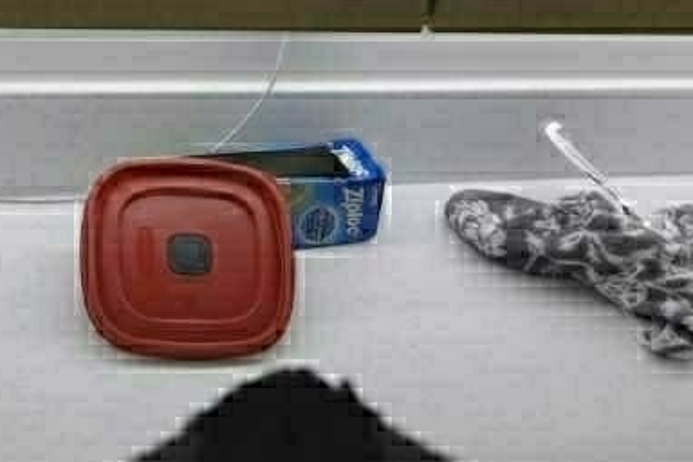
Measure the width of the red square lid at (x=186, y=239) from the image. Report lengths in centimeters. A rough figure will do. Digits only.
14
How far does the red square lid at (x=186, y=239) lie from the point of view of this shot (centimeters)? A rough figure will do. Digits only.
79
